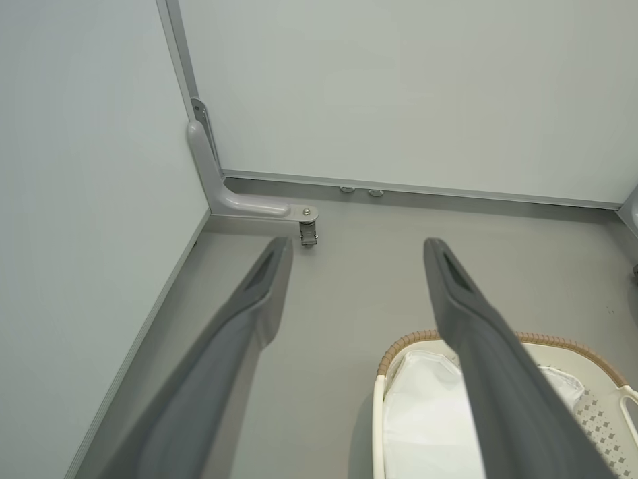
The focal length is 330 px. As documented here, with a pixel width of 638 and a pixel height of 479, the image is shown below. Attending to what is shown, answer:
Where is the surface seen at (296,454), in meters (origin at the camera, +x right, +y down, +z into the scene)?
(-0.029, 0.284, 0.443)

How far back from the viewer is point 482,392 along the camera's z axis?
0.213 feet

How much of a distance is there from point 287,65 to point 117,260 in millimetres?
410

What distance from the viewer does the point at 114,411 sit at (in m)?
0.485

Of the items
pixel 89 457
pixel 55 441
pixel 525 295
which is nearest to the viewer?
pixel 55 441

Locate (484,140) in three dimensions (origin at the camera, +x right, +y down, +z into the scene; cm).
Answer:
(33.1, -19.8, 62.6)

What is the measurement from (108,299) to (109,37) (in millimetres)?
291

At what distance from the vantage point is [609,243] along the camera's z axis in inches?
27.73

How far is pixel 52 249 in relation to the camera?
12.59 inches

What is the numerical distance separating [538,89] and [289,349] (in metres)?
0.627

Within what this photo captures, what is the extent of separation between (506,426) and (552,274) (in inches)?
29.19

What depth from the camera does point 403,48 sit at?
20.79 inches

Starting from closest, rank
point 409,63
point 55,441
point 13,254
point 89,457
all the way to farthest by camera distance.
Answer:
point 13,254 → point 55,441 → point 89,457 → point 409,63

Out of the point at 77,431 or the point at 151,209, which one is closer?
the point at 77,431

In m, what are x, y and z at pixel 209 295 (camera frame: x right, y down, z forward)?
(-0.195, 0.101, 0.618)

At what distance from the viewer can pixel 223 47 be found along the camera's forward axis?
1.850 feet

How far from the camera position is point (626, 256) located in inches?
26.57

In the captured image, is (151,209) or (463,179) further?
(463,179)

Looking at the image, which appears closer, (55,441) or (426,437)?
(55,441)

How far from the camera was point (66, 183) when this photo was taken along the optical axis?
1.072ft

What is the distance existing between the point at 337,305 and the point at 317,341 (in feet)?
0.248

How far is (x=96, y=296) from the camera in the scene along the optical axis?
38.5cm

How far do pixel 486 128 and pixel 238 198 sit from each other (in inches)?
19.66
